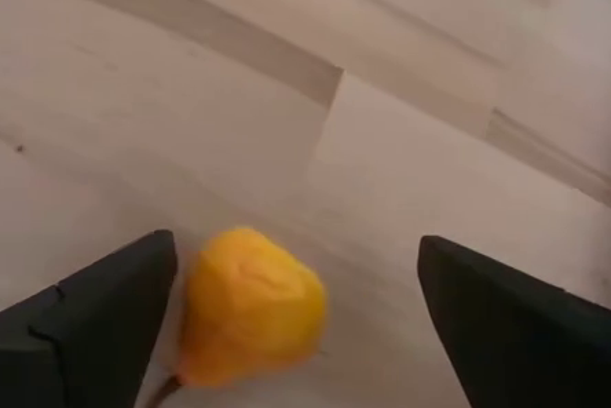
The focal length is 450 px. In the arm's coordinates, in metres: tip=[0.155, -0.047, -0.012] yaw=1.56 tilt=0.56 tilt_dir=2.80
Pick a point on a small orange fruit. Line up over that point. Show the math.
Small orange fruit: pixel (242, 302)
Spot straight below the gripper: (295, 249)
Error right in the image ≈ -0.018 m
Error up in the image ≈ -0.010 m
Image right, in the arm's axes = (cos(yaw), sin(yaw)) = (cos(1.56), sin(1.56)) = (0.011, 1.000)
Image up, in the arm's axes = (-sin(yaw), cos(yaw)) = (-1.000, 0.011)
Move = error right × image right + error up × image up = -0.018 × (0.011, 1.000) + (-0.010) × (-1.000, 0.011) = (0.010, -0.018) m
Target = tip + move = (0.155, -0.047) + (0.010, -0.018) = (0.165, -0.065) m
Distance to move = √(0.010² + (-0.018)²) = 0.021 m
Lined up already (within 0.02 m)? 0.021 ≥ 0.02, so no
